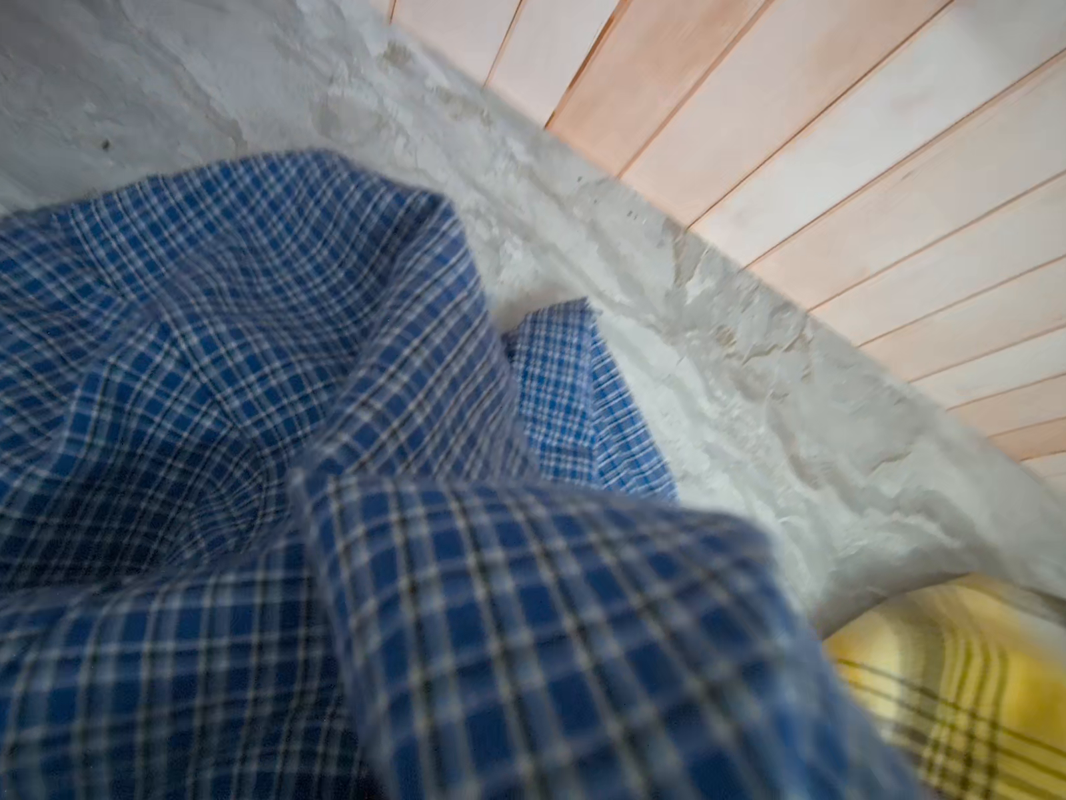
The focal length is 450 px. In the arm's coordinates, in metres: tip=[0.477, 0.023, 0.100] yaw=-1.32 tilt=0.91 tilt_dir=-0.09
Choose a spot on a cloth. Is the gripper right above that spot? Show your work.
Cloth: at (986, 671)
Spot straight below the gripper: (379, 639)
Error right in the image ≈ 0.325 m
Error up in the image ≈ -0.022 m
Image right, in the arm's axes = (cos(yaw), sin(yaw)) = (cos(-1.32), sin(-1.32)) = (0.248, -0.969)
Image up, in the arm's axes = (-sin(yaw), cos(yaw)) = (0.969, 0.248)
Move = error right × image right + error up × image up = 0.325 × (0.248, -0.969) + (-0.022) × (0.969, 0.248) = (0.059, -0.320) m
New position = tip + move = (0.477, 0.023) + (0.059, -0.320) = (0.536, -0.297) m
Distance to move = √(0.059² + (-0.320)²) = 0.325 m
Lined up (within 0.02 m)? 0.325 ≥ 0.02, so no
